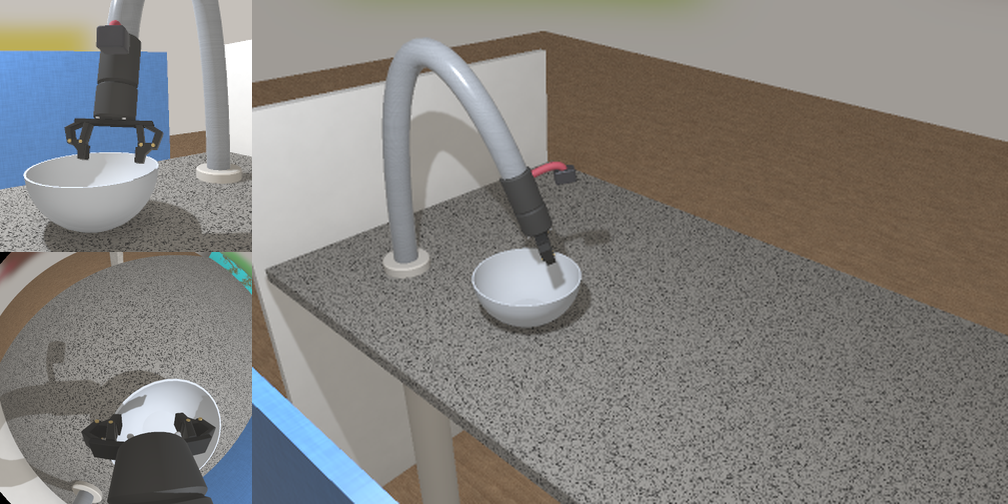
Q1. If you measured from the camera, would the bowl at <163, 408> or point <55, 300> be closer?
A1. bowl at <163, 408>

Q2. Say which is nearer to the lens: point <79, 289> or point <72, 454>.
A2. point <72, 454>

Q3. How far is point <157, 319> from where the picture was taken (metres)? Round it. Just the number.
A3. 0.25

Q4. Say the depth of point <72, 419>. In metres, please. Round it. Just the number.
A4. 0.23

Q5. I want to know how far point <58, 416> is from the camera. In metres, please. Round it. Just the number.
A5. 0.23

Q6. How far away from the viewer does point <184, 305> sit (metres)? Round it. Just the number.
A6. 0.25

